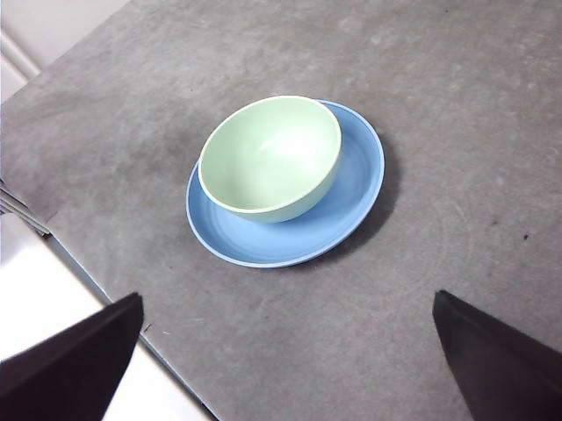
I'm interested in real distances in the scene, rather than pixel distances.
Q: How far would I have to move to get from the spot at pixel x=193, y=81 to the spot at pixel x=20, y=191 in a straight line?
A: about 270 mm
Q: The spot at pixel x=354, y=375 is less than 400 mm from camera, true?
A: yes
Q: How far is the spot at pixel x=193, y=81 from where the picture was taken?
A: about 548 mm
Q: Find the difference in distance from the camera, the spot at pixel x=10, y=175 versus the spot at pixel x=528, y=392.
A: about 467 mm
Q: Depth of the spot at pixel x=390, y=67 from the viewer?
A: about 453 mm
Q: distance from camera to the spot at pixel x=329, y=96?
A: about 457 mm
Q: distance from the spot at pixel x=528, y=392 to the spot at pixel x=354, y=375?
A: about 227 mm
